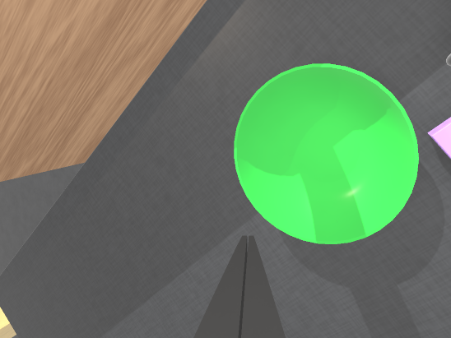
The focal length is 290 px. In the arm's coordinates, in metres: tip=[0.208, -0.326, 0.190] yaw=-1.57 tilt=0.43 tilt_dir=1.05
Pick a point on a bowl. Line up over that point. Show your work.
Bowl: pixel (326, 154)
Spot straight below the gripper: (321, 161)
Offset right in the image ≈ 0.005 m
Offset up in the image ≈ 0.010 m
Image right, in the arm's axes = (cos(yaw), sin(yaw)) = (cos(-1.57), sin(-1.57)) = (0.001, -1.000)
Image up, in the arm's axes = (-sin(yaw), cos(yaw)) = (1.000, 0.001)
Move = offset right * image right + offset up * image up = 0.005 * (0.001, -1.000) + 0.010 * (1.000, 0.001) = (0.010, -0.005) m
Goal = tip + move = (0.208, -0.326) + (0.010, -0.005) = (0.218, -0.331) m
Distance to move = sqrt(0.010^2 + (-0.005)^2) = 0.011 m
Lined up to begin with (within 0.02 m)? 0.011 < 0.02, so yes
